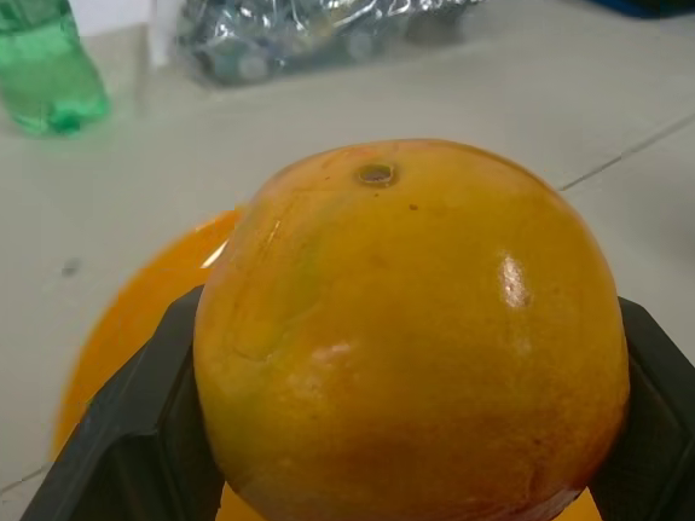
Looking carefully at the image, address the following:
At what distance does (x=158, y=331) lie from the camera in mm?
73

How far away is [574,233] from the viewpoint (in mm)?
67

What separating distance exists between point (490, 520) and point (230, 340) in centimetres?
4.1

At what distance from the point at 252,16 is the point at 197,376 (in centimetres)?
38.4

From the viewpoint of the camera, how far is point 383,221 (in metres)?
0.06

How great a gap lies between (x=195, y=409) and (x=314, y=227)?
0.03 metres

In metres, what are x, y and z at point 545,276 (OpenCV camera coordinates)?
(0.025, 0.002, 0.060)

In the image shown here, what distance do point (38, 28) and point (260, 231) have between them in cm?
35.3

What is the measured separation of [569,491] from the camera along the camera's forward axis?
6.3cm

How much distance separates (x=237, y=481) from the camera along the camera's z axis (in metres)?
0.06

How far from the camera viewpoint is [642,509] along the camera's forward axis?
64 mm

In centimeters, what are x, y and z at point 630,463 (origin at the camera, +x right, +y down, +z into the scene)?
(4.0, 2.9, 6.6)

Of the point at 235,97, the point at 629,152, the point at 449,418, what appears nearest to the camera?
the point at 449,418

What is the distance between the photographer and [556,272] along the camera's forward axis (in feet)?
0.20

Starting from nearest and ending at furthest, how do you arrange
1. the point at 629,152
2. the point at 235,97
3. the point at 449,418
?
the point at 449,418, the point at 629,152, the point at 235,97

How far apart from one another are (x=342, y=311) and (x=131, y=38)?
0.50m

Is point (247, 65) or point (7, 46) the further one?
point (247, 65)

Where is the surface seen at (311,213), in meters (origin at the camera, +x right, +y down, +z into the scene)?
(-0.005, -0.006, 0.064)

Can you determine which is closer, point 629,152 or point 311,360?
point 311,360

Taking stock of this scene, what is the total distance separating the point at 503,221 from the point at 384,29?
38.9 cm

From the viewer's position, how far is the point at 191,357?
2.71 inches

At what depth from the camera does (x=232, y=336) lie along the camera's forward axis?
6.1 centimetres
